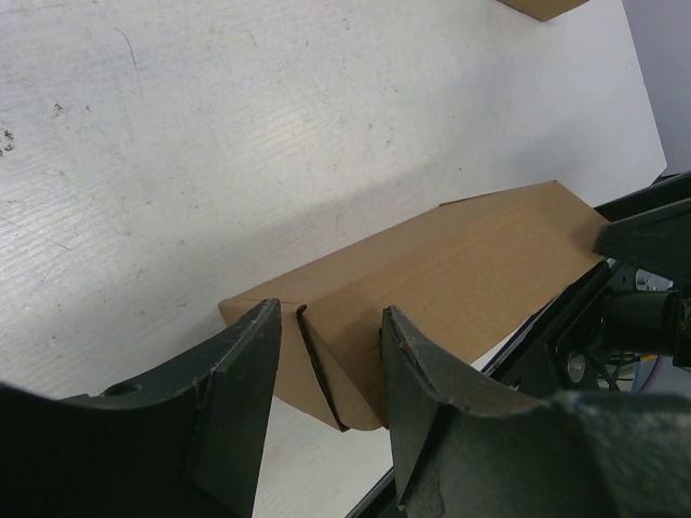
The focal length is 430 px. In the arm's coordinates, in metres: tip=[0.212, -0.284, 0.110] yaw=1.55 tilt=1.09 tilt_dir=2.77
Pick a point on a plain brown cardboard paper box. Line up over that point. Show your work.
Plain brown cardboard paper box: pixel (473, 264)
Spot straight below the gripper: (327, 312)
Offset right in the picture: about 0.070 m
Offset up in the picture: about 0.020 m
Picture right, in the arm's axes = (cos(yaw), sin(yaw)) = (cos(1.55), sin(1.55)) = (0.021, 1.000)
Picture up, in the arm's axes = (-sin(yaw), cos(yaw)) = (-1.000, 0.021)
Move = offset right * picture right + offset up * picture up = 0.070 * (0.021, 1.000) + 0.020 * (-1.000, 0.021) = (-0.019, 0.070) m
Goal = tip + move = (0.212, -0.284) + (-0.019, 0.070) = (0.193, -0.214) m
Length of the move = sqrt((-0.019)^2 + 0.070^2) = 0.073 m
Lined up already (within 0.02 m)? 0.073 >= 0.02, so no
